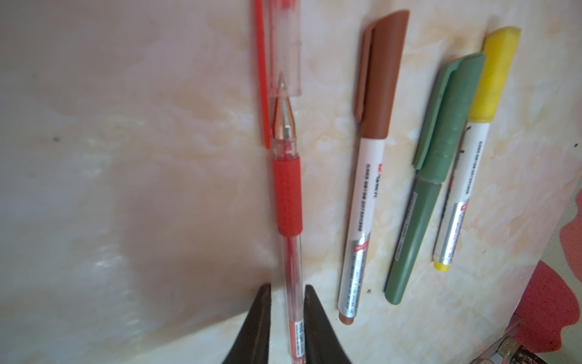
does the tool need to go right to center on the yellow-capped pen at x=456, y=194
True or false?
true
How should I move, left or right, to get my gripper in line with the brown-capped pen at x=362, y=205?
right
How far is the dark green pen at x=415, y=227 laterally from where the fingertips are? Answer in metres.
right: 0.076 metres
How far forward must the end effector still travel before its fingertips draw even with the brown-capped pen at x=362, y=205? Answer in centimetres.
1.7 centimetres
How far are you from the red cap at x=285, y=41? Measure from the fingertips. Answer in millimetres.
97 millimetres
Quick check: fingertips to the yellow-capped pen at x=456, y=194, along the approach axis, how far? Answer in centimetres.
4.9 centimetres
